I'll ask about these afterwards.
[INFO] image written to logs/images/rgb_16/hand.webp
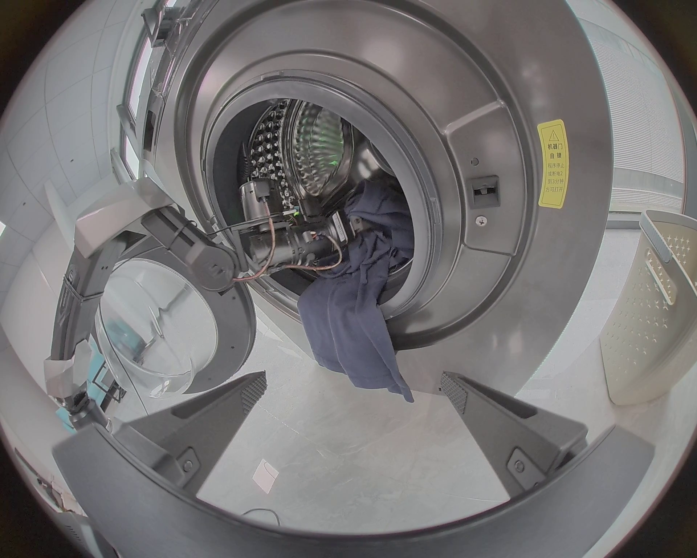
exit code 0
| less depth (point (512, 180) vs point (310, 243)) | Point (512, 180). |
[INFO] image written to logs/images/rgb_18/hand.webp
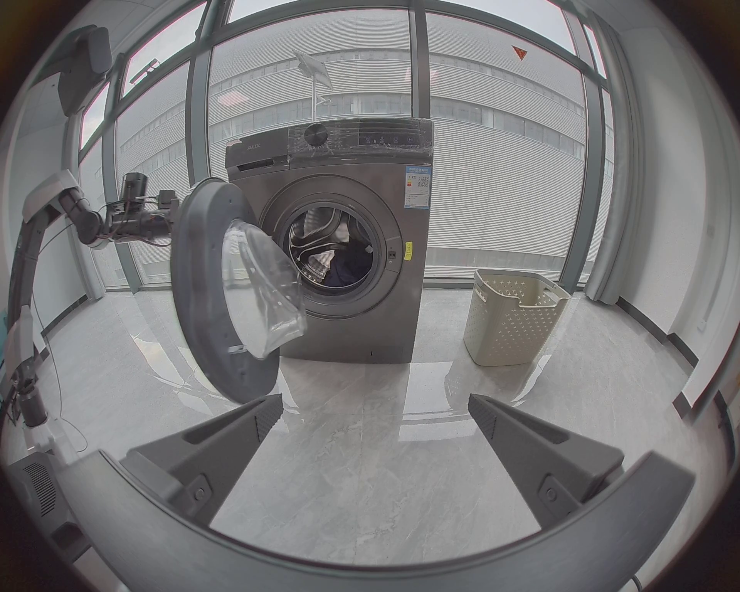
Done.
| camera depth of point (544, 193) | 105 centimetres. |
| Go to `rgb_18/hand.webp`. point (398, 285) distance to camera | 61 centimetres. |
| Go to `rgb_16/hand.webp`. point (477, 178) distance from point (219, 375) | 56 centimetres. |
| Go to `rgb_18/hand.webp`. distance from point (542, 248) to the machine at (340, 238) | 162 centimetres. |
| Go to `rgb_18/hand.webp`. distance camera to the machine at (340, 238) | 61 centimetres. |
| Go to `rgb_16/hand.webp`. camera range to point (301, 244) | 23 centimetres. |
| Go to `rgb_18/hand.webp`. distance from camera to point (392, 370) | 78 centimetres. |
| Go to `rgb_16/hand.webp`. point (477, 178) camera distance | 10 centimetres. |
